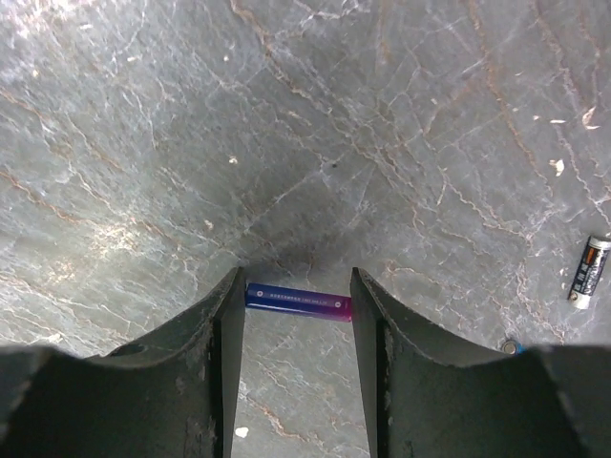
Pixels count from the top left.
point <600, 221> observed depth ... 20.1 centimeters
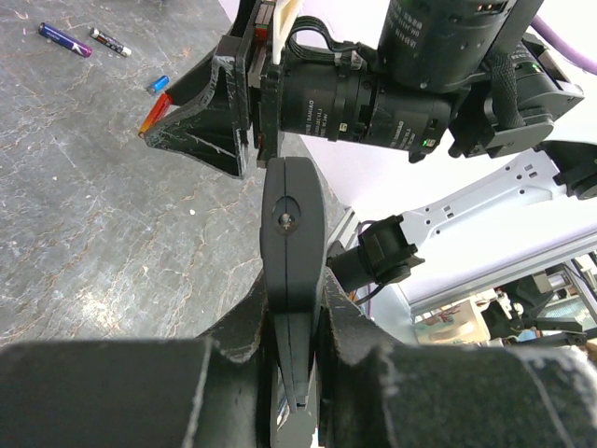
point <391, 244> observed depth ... 50.7 centimeters
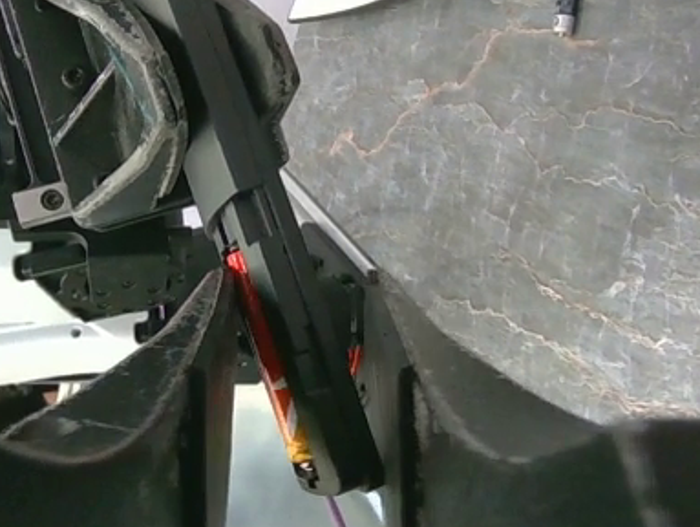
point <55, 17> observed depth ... 18.5 centimeters
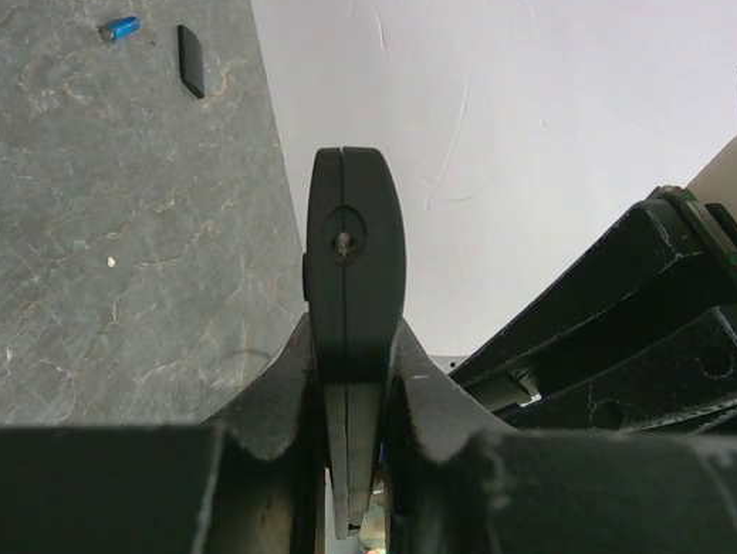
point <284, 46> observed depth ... 77.2 centimeters
